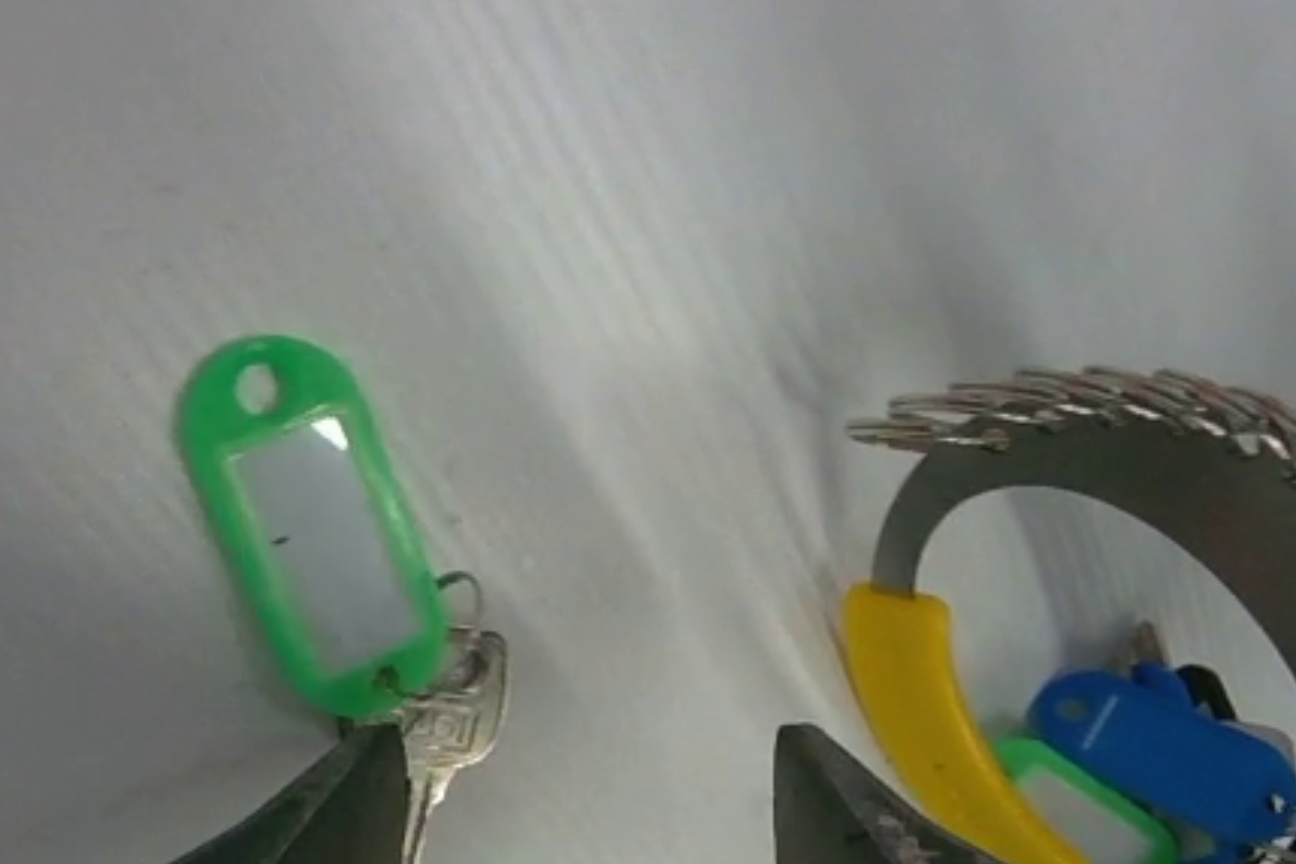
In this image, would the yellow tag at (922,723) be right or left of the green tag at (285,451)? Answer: Right
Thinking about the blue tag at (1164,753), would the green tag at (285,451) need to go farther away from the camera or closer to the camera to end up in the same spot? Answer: Farther
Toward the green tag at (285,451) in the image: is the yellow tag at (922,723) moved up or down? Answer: Up
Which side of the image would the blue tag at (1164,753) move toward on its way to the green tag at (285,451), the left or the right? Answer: Left
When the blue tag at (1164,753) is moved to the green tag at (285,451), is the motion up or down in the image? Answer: Up
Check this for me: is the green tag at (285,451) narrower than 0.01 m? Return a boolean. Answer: False
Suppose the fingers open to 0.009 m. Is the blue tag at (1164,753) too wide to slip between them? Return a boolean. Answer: True
